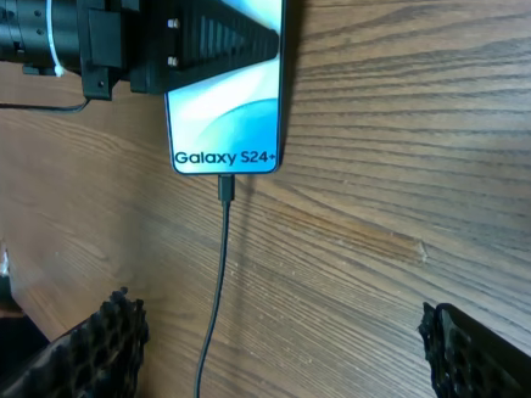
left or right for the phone Left
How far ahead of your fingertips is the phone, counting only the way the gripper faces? About 18.6 cm
